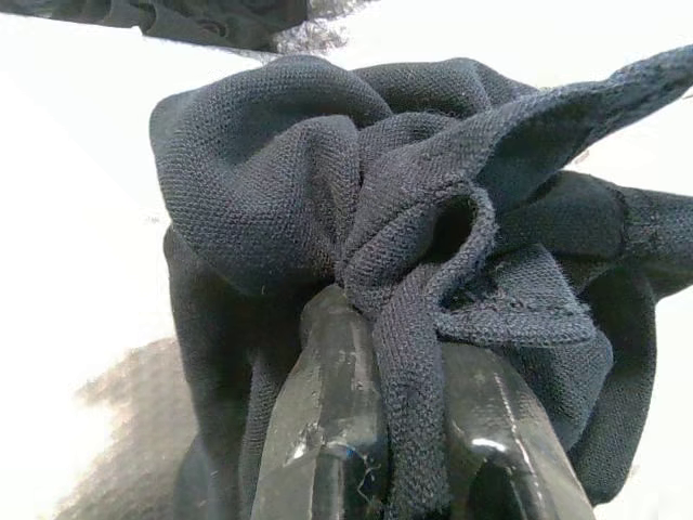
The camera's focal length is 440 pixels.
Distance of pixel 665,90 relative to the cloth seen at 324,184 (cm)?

approximately 5.5 centimetres

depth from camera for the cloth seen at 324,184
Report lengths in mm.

approximately 86 millimetres

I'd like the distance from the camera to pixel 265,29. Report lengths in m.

approximately 0.252 metres

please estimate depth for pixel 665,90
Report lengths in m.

approximately 0.061 metres

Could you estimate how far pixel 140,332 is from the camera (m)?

approximately 0.193 metres

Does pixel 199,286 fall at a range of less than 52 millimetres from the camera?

no

